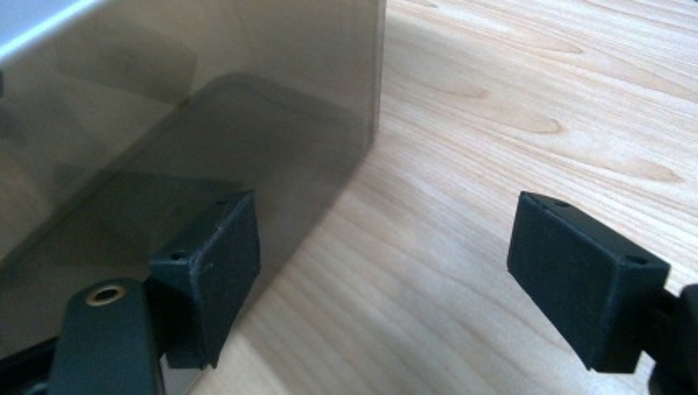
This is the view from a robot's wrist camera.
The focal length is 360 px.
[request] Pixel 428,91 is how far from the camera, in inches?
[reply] I'd say 7.9in.
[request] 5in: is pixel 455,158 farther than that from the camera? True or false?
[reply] true
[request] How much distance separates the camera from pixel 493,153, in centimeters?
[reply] It's roughly 17.1cm from the lens.
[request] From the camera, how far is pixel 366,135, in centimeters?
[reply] Somewhere near 17.6cm.
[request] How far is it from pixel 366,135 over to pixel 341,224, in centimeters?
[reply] It's about 4.7cm.
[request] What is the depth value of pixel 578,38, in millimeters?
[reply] Approximately 210mm.
